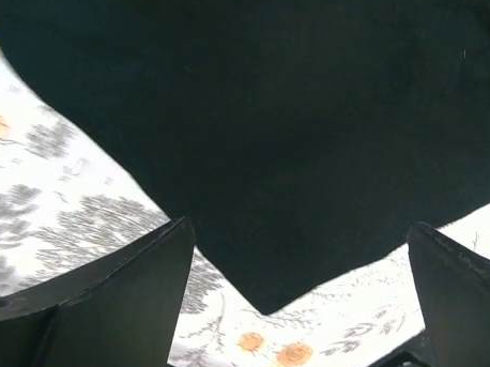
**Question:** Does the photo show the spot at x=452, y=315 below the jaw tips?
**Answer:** Yes.

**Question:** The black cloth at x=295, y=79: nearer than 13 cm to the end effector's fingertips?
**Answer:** Yes.

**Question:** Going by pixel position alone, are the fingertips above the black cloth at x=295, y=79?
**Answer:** No.

